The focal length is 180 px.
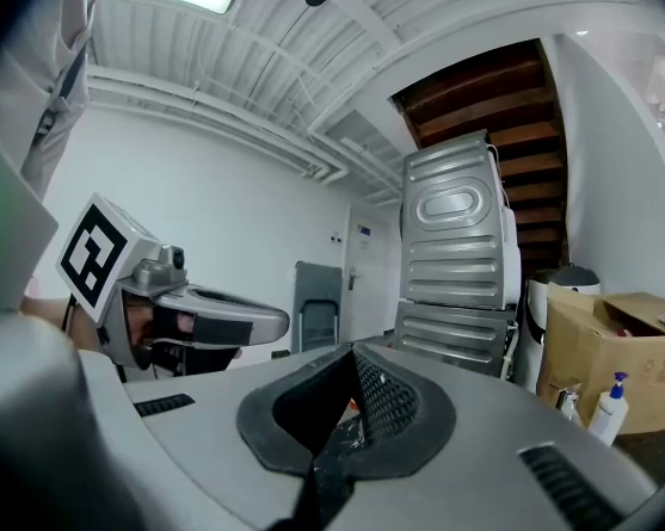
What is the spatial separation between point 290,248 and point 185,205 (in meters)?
1.141

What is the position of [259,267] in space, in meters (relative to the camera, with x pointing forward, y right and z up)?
(1.806, -0.748, -0.028)

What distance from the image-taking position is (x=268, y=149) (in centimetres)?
171.0

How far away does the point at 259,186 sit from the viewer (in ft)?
5.915

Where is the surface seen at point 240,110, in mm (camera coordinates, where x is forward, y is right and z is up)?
(1189, -835, 1330)

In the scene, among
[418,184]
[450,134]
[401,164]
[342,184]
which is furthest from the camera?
[342,184]

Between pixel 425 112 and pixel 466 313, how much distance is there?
1.564 m

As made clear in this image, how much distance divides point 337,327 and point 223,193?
191.6cm

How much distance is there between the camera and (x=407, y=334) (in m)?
0.780

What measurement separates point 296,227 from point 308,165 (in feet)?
2.632

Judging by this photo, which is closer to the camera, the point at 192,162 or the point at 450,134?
the point at 450,134

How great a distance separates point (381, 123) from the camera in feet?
4.239

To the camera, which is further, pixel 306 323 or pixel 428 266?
pixel 306 323

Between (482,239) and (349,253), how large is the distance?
2.027 metres

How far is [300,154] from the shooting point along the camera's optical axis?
1764mm

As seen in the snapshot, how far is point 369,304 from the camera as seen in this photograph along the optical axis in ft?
9.203

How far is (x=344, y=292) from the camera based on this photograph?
2.495m

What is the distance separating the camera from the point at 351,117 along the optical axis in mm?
1509

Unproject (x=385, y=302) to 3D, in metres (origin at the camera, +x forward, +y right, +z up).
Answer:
(3.056, 0.916, -0.659)

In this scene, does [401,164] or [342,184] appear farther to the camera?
[342,184]

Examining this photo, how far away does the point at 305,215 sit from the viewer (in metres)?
2.135

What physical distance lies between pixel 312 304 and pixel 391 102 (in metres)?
2.044

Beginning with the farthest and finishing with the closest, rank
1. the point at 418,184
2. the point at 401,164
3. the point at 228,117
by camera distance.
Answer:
1. the point at 401,164
2. the point at 228,117
3. the point at 418,184
